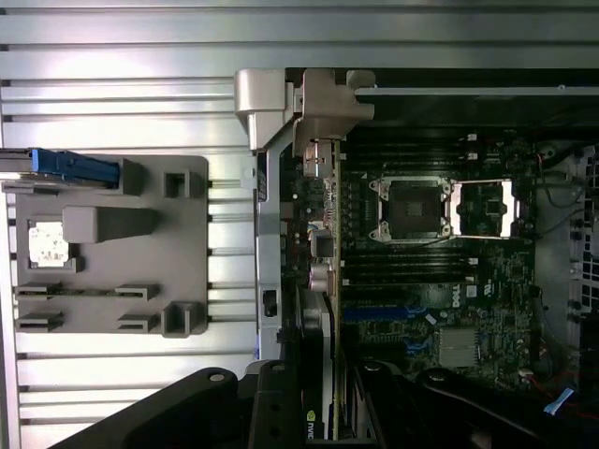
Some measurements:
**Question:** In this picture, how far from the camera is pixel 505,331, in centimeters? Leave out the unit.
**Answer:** 42.6

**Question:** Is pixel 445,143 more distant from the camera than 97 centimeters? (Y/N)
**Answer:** N

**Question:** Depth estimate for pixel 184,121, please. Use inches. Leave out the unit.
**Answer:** 16.7

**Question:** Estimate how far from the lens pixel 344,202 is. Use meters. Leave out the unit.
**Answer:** 0.413

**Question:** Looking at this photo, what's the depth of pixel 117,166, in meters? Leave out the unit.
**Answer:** 0.379

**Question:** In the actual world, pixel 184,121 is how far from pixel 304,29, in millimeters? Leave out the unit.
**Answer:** 173

